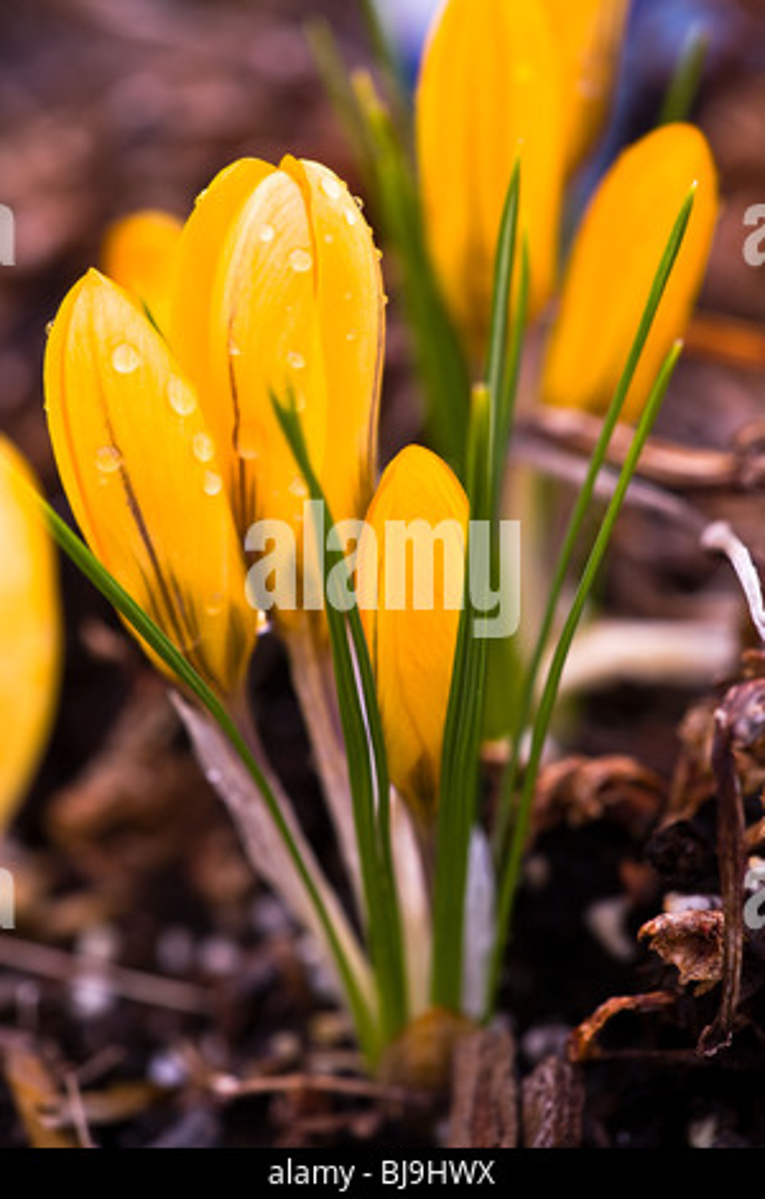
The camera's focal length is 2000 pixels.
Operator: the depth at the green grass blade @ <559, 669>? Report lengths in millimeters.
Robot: About 147 millimeters.
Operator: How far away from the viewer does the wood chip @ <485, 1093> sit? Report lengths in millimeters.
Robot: About 165 millimeters.
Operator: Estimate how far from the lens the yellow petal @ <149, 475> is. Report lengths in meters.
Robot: About 0.141 meters.
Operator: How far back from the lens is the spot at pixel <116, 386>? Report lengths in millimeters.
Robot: About 139 millimeters.
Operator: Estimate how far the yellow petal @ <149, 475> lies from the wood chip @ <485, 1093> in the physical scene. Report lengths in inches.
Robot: About 2.4 inches.
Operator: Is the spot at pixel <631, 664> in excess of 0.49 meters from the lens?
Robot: Nope.
